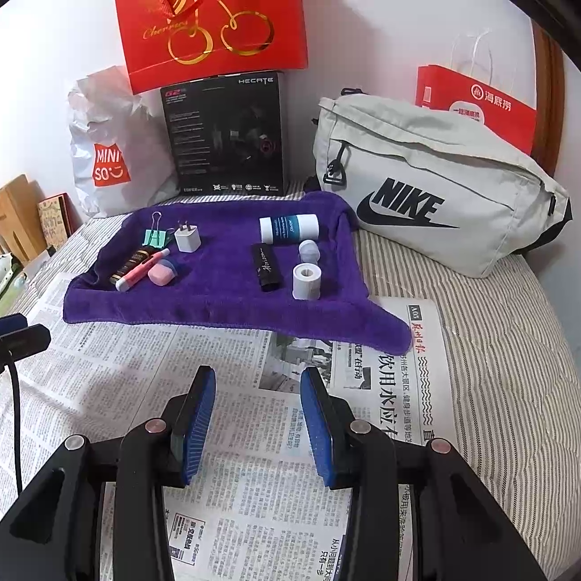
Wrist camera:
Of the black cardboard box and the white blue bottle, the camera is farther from the black cardboard box.
